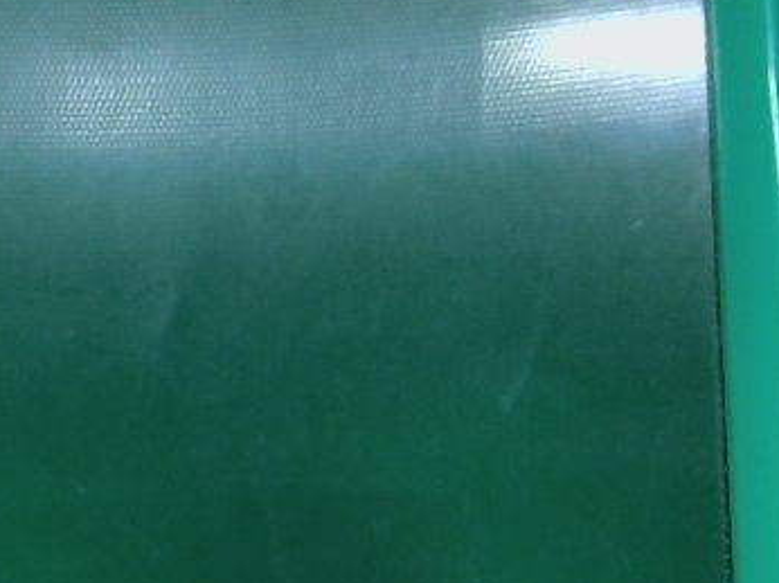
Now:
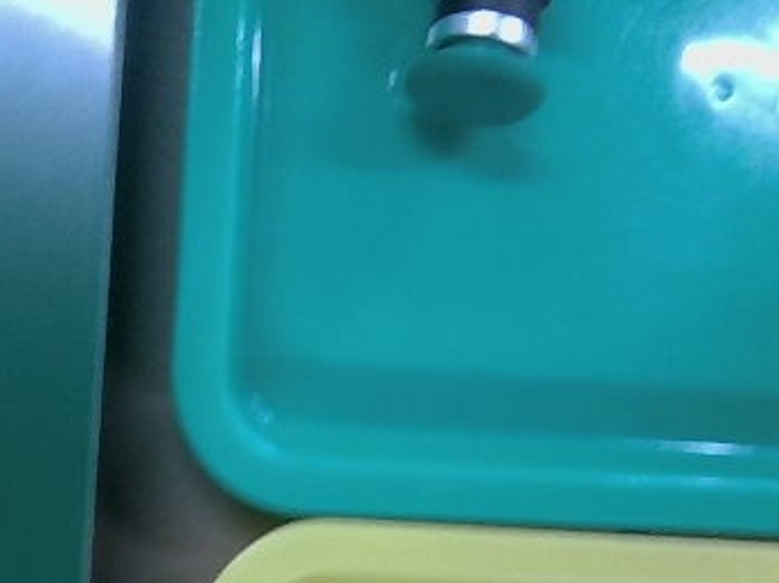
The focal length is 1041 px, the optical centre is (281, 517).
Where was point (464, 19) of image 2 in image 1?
out of view
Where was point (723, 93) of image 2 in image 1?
out of view
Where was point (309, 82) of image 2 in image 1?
out of view
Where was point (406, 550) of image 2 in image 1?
out of view
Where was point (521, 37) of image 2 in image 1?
out of view
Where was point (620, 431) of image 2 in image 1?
out of view
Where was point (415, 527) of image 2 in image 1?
out of view
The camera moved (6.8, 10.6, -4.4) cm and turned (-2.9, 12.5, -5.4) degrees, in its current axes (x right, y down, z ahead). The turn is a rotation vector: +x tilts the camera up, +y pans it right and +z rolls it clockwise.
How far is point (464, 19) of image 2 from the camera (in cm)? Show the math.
Same point in image 1: out of view, so can't triangulate
Depth ~ 26.9 cm
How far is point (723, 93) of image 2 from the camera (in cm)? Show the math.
Same point in image 1: out of view, so can't triangulate
Depth ~ 31.8 cm
